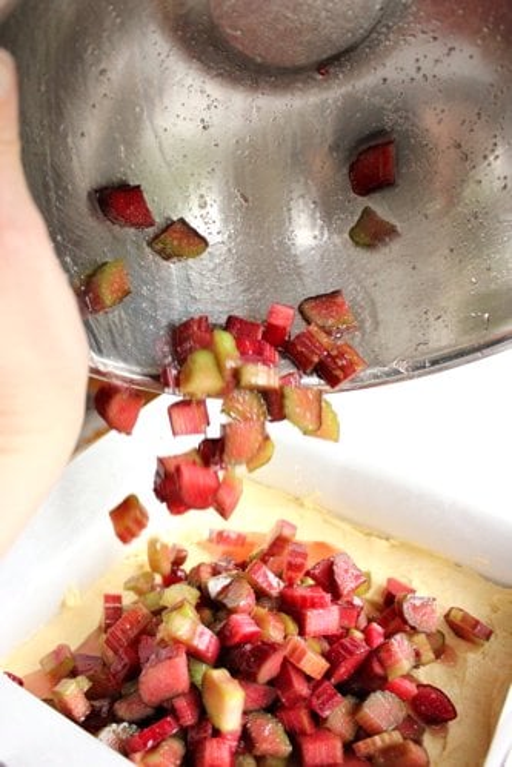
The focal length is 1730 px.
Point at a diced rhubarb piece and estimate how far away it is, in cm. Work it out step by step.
Position in the image: (223, 700)
Edge pixels: (214, 669), (231, 730)
Span in pixels = √((231 − 214)² + (730 − 669)²) = 63 px
Physical span ≈ 2.1 cm
Distance from the camera = focal length × physical span / span in pixels = 1730 × 2.1 / 63 = 57.7 cm
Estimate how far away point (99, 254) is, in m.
0.467
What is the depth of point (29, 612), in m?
0.615
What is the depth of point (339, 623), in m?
0.607
